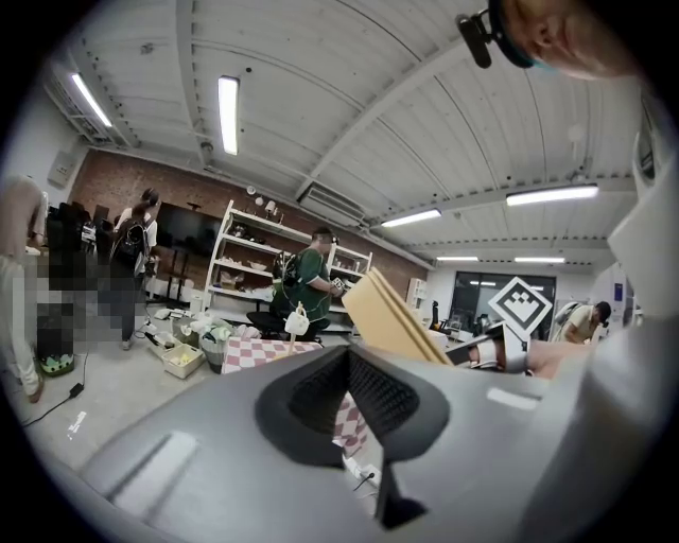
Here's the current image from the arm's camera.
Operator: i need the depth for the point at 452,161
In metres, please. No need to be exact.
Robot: 1.53 m
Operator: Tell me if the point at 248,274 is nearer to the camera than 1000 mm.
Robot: no
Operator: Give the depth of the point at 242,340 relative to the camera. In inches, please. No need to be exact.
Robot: 33 in
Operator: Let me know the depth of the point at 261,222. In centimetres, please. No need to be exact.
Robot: 240 cm
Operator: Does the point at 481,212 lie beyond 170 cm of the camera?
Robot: yes
